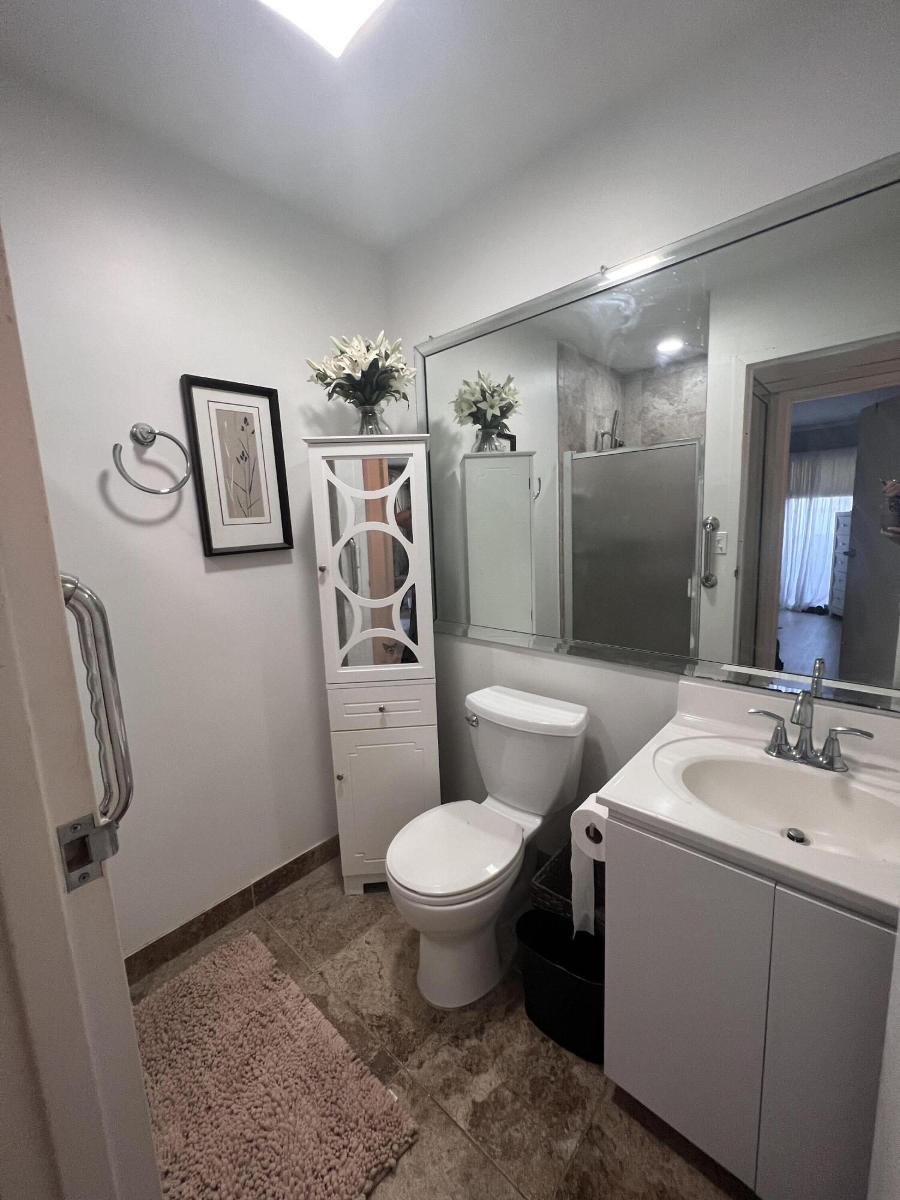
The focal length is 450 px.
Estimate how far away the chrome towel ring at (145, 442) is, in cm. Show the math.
Edges: (112, 459), (190, 459)
Physical span: about 22.5 cm
Span in pixels = 190 - 112 = 78 px
Distance = focal length * physical span / span in pixels = 450 * 22.5 / 78 = 129.8 cm
